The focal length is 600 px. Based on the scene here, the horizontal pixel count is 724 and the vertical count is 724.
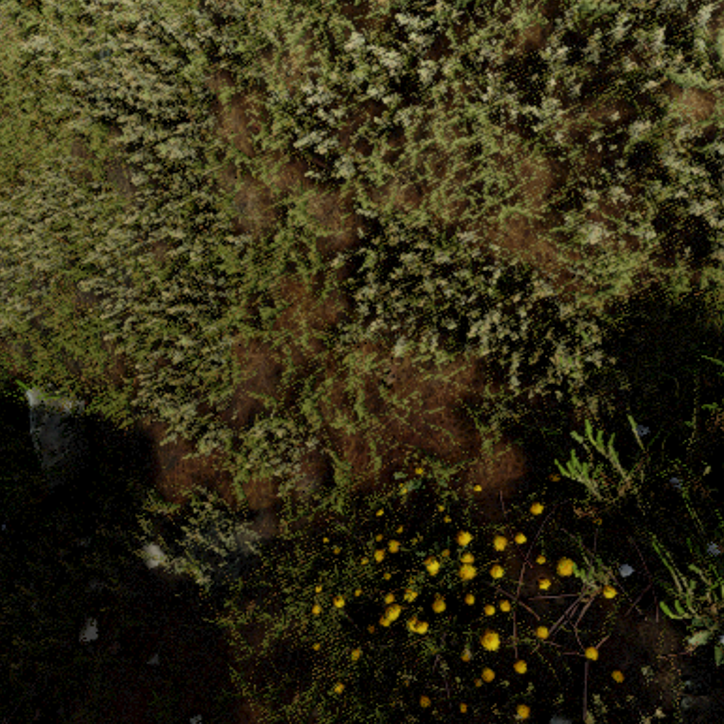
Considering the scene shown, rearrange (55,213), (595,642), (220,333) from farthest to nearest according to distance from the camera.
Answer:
(55,213) > (220,333) > (595,642)

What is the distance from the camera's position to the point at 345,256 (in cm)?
234

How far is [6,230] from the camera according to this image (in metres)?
2.87

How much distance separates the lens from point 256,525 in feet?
8.73

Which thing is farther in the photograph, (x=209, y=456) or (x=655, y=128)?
(x=209, y=456)

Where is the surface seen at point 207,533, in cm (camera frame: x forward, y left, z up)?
(271, 71, -76)

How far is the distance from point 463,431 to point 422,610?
26.6 inches

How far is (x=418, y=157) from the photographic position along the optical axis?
228 centimetres

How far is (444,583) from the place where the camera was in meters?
2.23

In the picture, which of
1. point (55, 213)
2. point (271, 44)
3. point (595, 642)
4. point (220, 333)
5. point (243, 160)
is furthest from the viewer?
point (55, 213)

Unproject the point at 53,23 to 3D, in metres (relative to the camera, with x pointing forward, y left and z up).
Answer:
(2.41, 1.34, 1.47)

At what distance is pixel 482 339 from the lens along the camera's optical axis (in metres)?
2.28

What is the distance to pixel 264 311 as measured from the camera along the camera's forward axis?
259cm

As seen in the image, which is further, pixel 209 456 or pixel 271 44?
pixel 209 456

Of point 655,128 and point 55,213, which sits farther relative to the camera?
point 55,213

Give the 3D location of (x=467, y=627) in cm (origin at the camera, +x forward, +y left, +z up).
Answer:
(221, -35, -91)

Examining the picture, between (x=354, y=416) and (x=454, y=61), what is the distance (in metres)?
1.41

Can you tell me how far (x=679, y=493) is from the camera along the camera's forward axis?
2249mm

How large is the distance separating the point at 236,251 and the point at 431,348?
927mm

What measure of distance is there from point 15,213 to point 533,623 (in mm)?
2944

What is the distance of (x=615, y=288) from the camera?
222 centimetres

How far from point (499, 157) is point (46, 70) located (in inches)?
77.7

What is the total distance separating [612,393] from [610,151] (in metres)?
0.85
